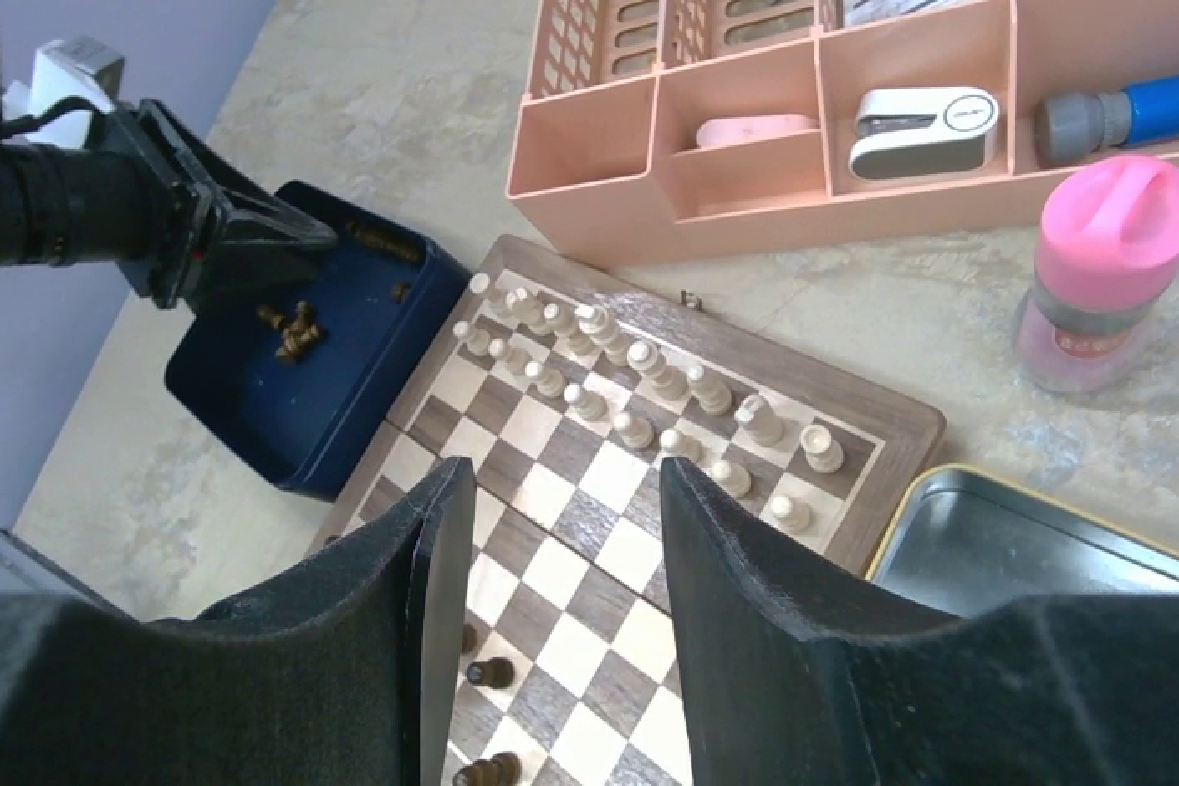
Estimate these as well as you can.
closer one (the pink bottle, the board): pink bottle
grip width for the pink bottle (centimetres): 4
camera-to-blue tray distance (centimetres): 54
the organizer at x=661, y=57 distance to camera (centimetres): 38
